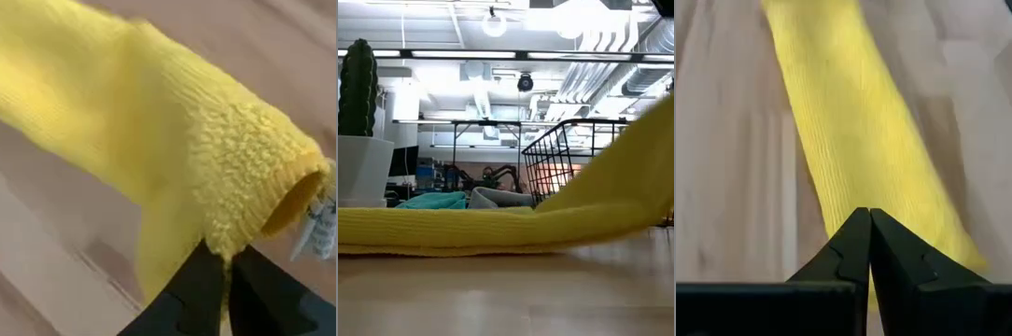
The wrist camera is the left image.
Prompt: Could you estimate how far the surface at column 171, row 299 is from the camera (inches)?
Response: The range from the camera to the surface at column 171, row 299 is 2.7 in.

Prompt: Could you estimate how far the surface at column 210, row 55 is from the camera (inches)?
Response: The range from the camera to the surface at column 210, row 55 is 8.5 in.

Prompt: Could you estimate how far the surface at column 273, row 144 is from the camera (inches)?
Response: The range from the camera to the surface at column 273, row 144 is 4.1 in.

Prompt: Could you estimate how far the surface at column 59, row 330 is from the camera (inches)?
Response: The range from the camera to the surface at column 59, row 330 is 8.6 in.

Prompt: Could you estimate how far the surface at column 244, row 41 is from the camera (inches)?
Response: The range from the camera to the surface at column 244, row 41 is 8.3 in.

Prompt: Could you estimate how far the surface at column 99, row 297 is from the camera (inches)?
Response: The range from the camera to the surface at column 99, row 297 is 8.5 in.

